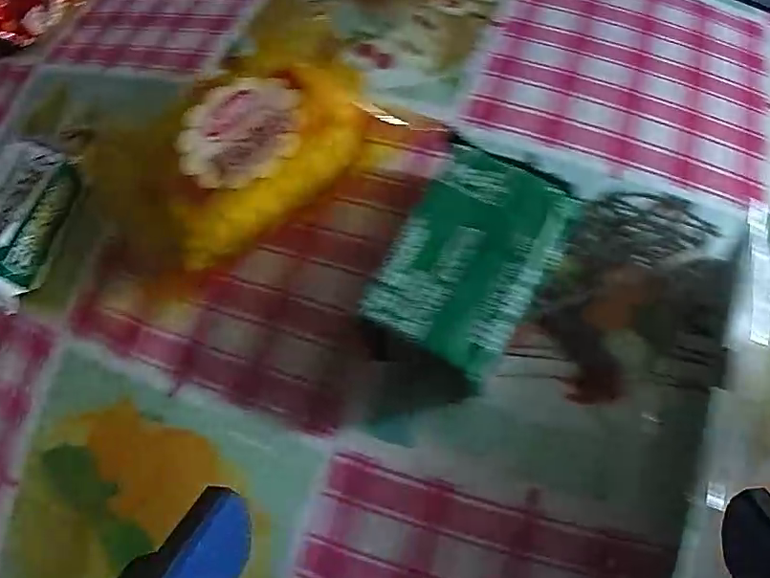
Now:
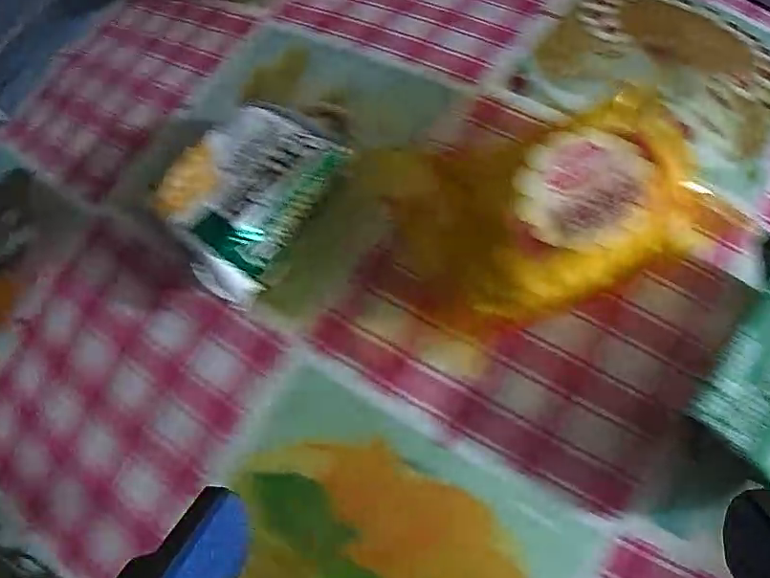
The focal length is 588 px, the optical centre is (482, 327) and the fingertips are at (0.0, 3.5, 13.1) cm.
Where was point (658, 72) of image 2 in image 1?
[363, 14]
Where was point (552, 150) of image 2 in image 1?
[207, 106]
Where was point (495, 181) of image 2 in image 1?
[161, 146]
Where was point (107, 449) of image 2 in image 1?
out of view
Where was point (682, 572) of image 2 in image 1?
[409, 481]
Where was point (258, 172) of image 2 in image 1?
[12, 194]
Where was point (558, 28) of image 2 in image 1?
[271, 2]
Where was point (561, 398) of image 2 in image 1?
[265, 329]
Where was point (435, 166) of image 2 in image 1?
[123, 149]
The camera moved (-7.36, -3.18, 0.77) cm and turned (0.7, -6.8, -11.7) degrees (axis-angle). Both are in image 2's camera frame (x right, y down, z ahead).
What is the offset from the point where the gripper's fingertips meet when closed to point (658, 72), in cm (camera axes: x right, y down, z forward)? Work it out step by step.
Match in image 1: (363, 14)
Lens distortion: too large to triangulate
Depth: about 23.3 cm
Right of the camera: about 7.7 cm
Down from the camera: about -11.2 cm
Offset = (right, down, depth) - fingertips = (7.7, -11.2, 23.3) - (0.0, 3.5, 13.1) = (7.7, -14.7, 10.2) cm
Between the fingers? no
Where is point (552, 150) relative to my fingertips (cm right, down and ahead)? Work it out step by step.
Match in image 1: (207, 106)
Lens distortion: too large to triangulate
Depth: about 16.6 cm
Right of the camera: about 2.0 cm
Down from the camera: about -5.2 cm
Offset = (right, down, depth) - fingertips = (2.0, -5.2, 16.6) - (0.0, 3.5, 13.1) = (2.0, -8.7, 3.5) cm
Between the fingers? no
